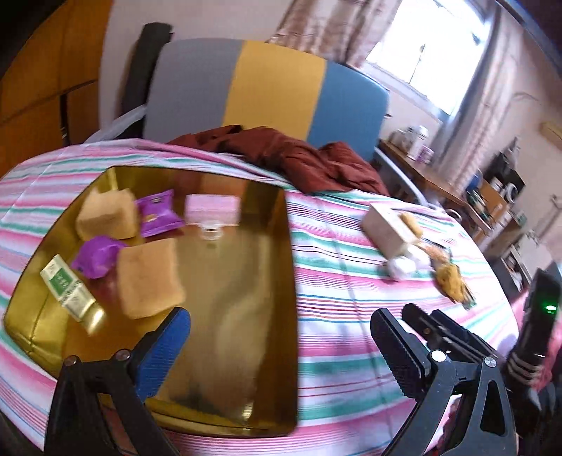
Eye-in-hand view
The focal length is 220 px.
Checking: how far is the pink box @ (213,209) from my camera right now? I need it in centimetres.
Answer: approximately 24.9 centimetres
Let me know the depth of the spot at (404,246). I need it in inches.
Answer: approximately 12.4 inches
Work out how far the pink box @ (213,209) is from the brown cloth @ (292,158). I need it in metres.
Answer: approximately 0.214 metres
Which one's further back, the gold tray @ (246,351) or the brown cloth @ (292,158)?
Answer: the brown cloth
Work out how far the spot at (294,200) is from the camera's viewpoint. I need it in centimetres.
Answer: approximately 36.8 centimetres
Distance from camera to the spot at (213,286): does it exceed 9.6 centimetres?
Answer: yes
